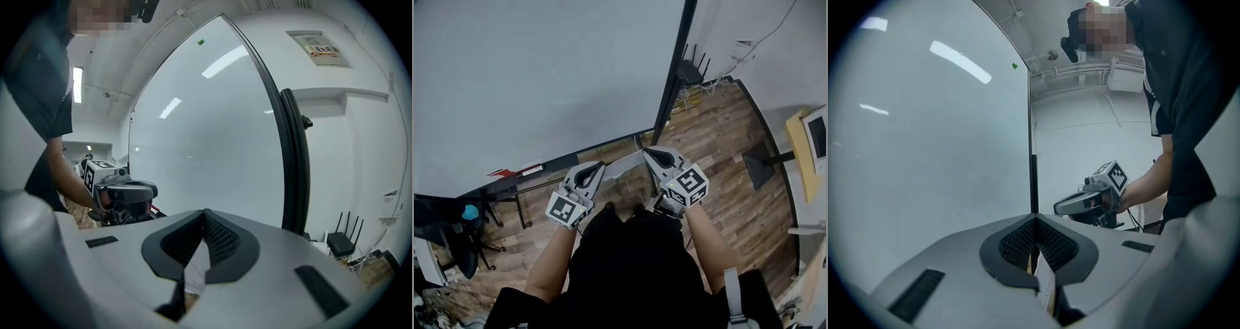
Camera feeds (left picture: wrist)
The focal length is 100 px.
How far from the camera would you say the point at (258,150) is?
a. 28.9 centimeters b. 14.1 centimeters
b.

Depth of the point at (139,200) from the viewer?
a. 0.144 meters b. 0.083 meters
a.

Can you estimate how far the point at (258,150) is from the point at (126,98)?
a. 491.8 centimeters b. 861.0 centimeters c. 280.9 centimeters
c.

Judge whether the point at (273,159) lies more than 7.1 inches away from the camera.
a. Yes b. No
b.

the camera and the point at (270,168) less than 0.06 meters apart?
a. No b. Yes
a.

